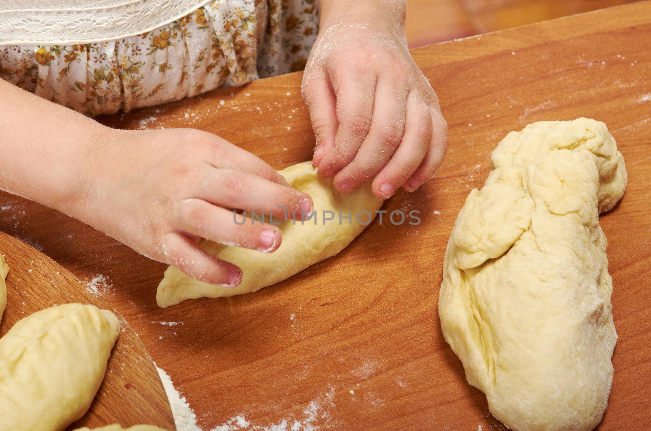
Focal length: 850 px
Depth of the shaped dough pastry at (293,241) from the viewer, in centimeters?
43.9 centimeters
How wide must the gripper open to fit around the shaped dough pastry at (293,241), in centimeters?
5.3 centimeters
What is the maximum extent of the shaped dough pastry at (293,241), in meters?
0.125 meters
